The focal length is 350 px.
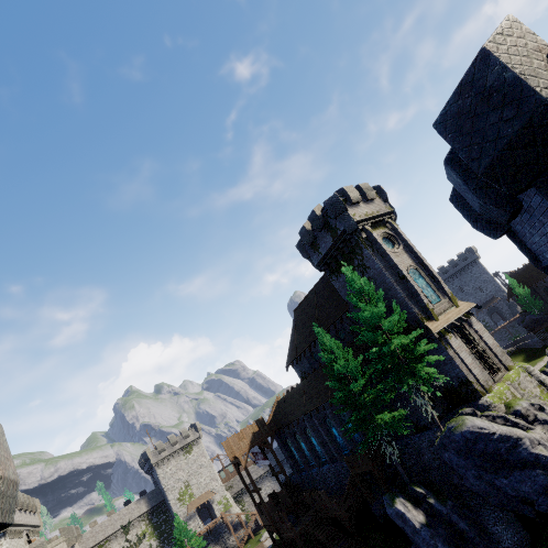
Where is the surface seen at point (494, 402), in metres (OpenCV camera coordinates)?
(15.77, 9.15, 24.19)

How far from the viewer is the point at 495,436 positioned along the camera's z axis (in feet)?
66.9

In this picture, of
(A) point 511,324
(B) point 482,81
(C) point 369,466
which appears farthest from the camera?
(A) point 511,324

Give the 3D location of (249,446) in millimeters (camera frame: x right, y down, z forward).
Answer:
(-2833, 20549, 41330)

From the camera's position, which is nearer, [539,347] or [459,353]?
[459,353]

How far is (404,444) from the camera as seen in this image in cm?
2786

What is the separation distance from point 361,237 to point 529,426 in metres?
18.2

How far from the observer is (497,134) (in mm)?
5156

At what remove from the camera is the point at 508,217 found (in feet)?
24.1

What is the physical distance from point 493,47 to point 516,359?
59654mm

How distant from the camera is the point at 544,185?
205 inches

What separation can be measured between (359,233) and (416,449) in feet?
59.7

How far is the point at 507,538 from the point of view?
828 inches

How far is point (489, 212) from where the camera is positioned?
788 centimetres

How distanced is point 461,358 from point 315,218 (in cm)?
1688

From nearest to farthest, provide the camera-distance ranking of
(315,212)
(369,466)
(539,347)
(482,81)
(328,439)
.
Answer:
(482,81)
(369,466)
(315,212)
(328,439)
(539,347)

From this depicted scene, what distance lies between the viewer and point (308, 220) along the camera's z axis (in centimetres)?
3335

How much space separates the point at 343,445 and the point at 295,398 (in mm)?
8363

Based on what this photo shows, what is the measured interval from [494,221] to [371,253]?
20.6 m

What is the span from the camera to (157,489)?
2601 inches

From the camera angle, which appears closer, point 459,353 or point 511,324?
point 459,353

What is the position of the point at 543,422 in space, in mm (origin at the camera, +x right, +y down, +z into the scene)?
(17995, 9889, 22488)
